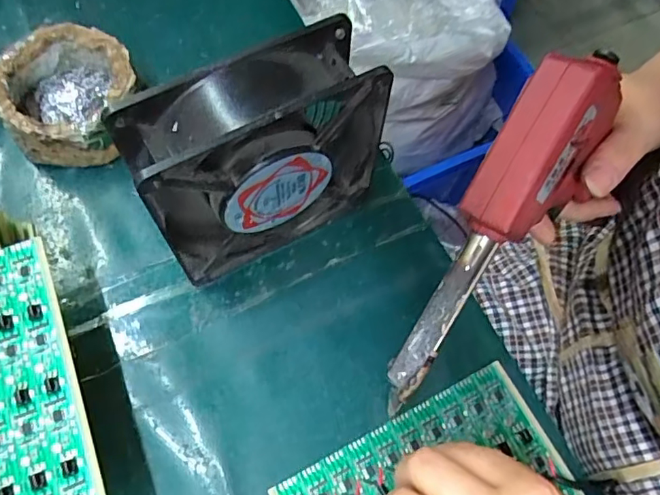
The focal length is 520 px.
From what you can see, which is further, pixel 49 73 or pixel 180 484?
pixel 49 73

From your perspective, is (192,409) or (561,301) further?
(561,301)

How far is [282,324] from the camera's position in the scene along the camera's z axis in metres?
0.298

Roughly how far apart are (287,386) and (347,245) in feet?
0.302

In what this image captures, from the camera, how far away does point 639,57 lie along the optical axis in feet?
4.837

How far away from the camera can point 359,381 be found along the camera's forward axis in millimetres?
289

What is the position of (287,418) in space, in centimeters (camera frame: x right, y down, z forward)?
(-2.3, 9.2, 28.1)

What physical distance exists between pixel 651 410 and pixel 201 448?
0.239m

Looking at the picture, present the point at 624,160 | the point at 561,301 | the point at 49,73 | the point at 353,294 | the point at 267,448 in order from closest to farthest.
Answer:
the point at 624,160 < the point at 267,448 < the point at 353,294 < the point at 49,73 < the point at 561,301

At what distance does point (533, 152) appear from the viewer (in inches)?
8.76

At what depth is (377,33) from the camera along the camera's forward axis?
80.1 centimetres

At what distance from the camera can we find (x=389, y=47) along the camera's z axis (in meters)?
0.785

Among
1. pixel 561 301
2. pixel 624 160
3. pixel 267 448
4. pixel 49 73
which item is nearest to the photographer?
pixel 624 160

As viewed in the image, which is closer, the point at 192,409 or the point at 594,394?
the point at 192,409

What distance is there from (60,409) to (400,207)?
8.56 inches

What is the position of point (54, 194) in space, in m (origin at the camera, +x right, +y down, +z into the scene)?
(-0.173, -0.034, 0.327)

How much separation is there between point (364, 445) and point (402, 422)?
0.078ft

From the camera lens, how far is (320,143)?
0.249m

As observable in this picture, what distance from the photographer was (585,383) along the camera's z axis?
36.7 cm

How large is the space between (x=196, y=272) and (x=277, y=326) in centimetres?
5.5

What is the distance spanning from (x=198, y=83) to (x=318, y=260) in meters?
0.132

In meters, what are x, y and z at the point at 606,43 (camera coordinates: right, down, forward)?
(0.754, -0.556, 1.427)

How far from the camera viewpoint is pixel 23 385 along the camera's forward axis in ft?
0.780
